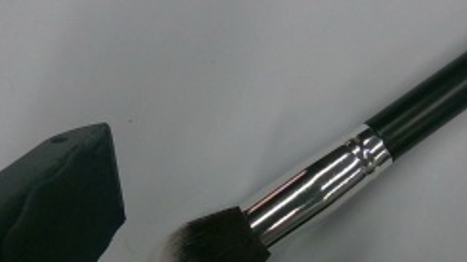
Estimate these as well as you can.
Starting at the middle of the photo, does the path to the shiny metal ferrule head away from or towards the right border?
Towards.

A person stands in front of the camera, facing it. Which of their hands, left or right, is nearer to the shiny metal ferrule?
Left.

